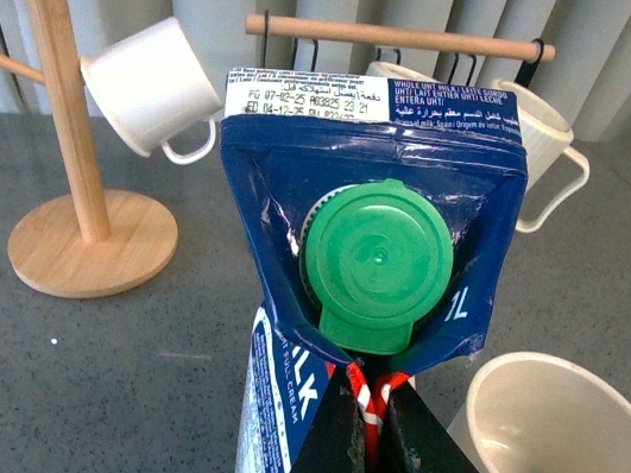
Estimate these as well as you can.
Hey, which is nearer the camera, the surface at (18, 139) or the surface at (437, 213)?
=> the surface at (437, 213)
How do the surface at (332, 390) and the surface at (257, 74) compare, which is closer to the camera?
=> the surface at (332, 390)
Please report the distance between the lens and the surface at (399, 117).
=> 10.8 cm
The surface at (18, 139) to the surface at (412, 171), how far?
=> 53.1 cm
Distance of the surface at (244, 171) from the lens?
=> 10.2 cm
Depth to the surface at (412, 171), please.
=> 10.4 cm
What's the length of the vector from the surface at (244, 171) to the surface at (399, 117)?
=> 3.7 cm
